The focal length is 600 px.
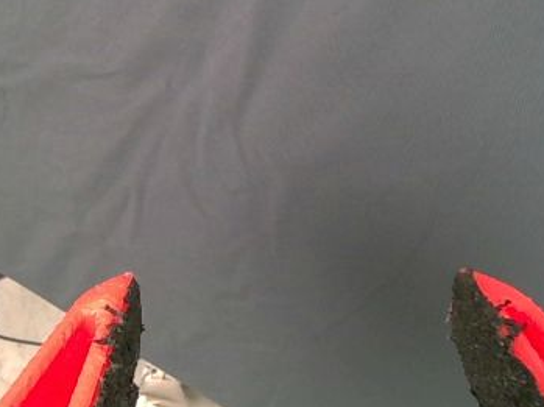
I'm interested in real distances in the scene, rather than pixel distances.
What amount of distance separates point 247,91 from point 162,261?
10.9cm

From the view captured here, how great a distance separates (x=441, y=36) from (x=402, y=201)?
9.2 centimetres

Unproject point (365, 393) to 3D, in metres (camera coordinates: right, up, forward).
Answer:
(0.057, -0.116, 0.384)

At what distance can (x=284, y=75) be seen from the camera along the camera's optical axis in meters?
0.308

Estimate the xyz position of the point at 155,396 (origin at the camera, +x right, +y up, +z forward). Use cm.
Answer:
(-24.3, -39.7, 127.0)

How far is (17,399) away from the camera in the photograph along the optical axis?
0.228ft

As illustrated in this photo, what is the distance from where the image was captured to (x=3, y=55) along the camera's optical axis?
295 millimetres

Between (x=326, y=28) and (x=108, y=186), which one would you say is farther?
(x=108, y=186)

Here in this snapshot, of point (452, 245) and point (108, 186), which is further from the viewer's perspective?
point (452, 245)

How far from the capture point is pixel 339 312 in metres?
0.362

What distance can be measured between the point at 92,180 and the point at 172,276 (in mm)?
72

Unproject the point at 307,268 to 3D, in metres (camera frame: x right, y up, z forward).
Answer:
(0.020, -0.037, 0.351)

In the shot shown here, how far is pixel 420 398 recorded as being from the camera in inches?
15.21

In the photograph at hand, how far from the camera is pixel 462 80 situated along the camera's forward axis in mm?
314

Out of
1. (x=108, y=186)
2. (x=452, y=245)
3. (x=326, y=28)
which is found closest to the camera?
(x=326, y=28)

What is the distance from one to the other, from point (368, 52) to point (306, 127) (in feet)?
0.165

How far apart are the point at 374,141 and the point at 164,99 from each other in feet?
0.374

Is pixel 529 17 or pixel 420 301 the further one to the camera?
pixel 420 301

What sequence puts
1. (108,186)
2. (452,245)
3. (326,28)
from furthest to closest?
(452,245) > (108,186) > (326,28)

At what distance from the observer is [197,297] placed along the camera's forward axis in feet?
1.161

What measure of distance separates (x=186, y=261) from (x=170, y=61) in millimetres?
114

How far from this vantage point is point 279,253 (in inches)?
13.63

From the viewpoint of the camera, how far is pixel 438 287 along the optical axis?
1.177 ft
